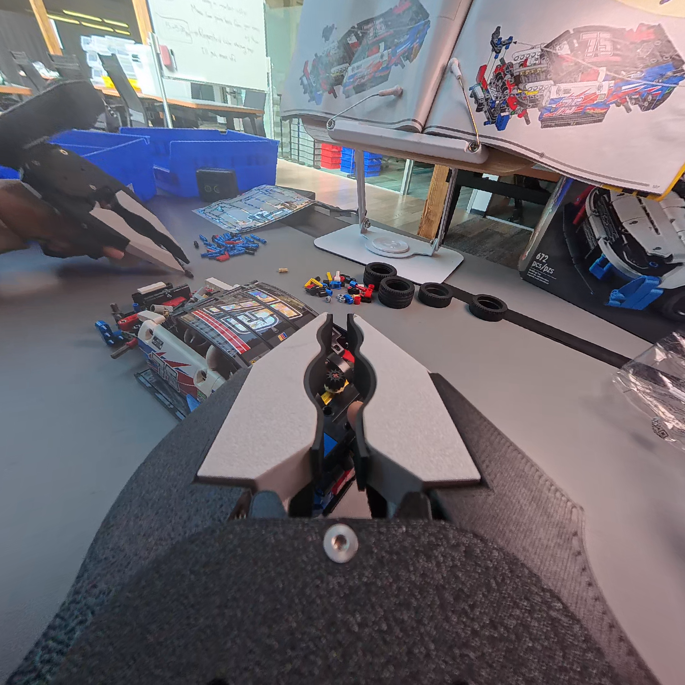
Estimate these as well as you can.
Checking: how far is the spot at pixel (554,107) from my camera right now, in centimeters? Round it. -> Approximately 29 cm.
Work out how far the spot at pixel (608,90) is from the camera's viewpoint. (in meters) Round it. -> I'd say 0.28 m.
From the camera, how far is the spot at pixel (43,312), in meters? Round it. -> Close to 0.29 m.
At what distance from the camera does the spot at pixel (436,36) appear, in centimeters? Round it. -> It's roughly 31 cm from the lens.
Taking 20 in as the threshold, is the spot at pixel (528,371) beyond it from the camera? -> no
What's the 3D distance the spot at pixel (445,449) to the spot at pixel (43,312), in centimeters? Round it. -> Estimated: 39 cm.
